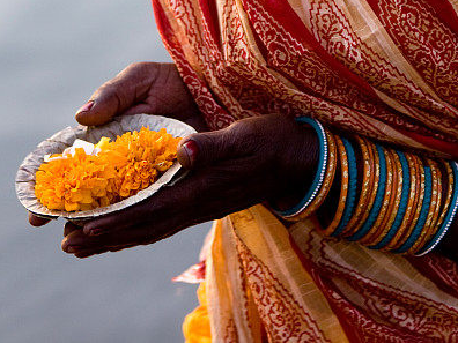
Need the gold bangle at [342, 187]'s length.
5.9 centimetres
